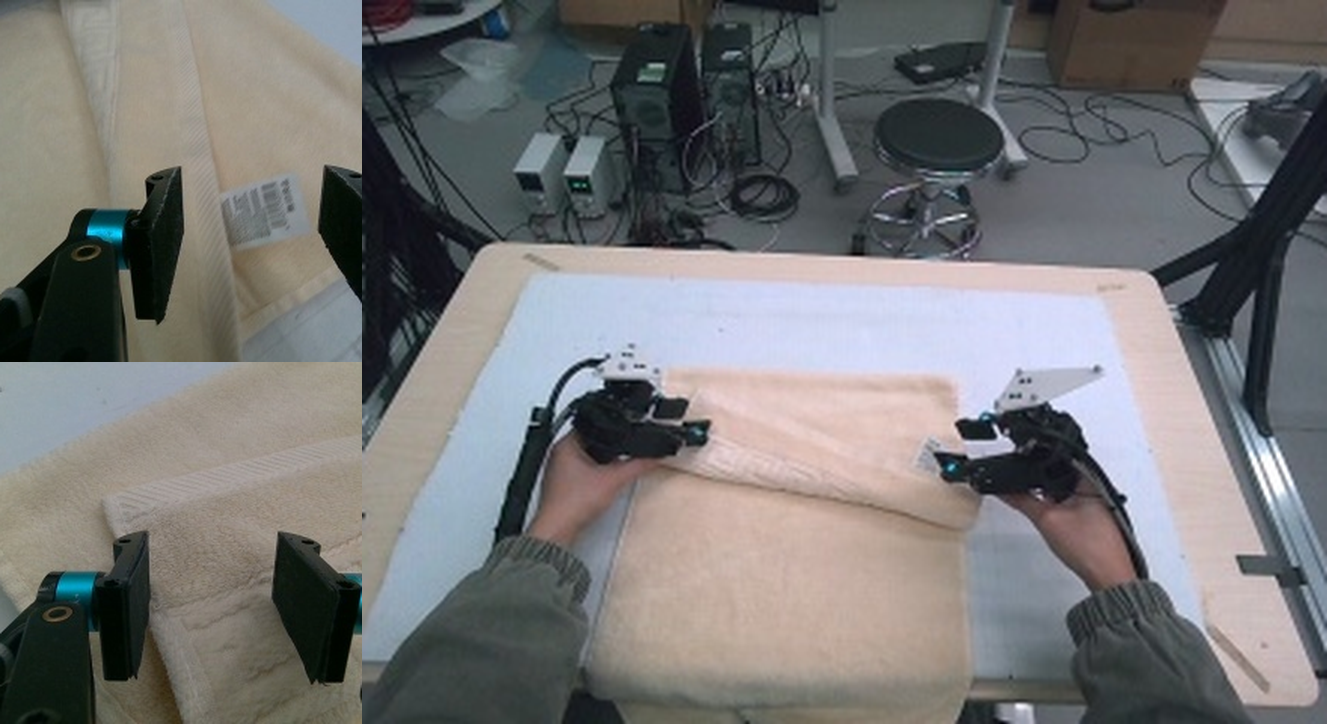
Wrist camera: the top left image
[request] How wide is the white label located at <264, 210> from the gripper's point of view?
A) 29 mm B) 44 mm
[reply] B
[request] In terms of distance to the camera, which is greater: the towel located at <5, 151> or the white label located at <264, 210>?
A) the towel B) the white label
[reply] A
